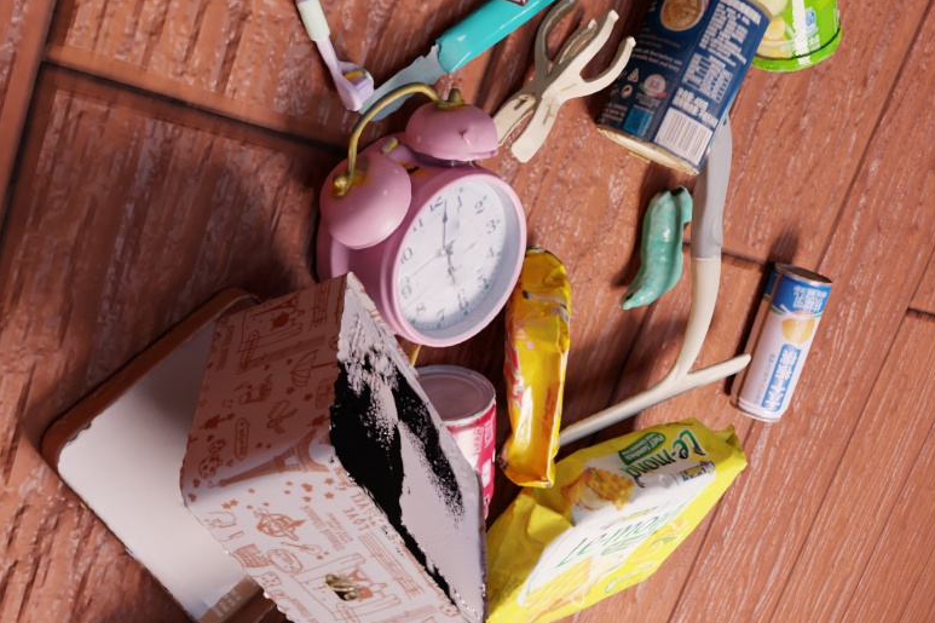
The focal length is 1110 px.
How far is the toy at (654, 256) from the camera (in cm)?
82.0
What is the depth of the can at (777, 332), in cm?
98.7
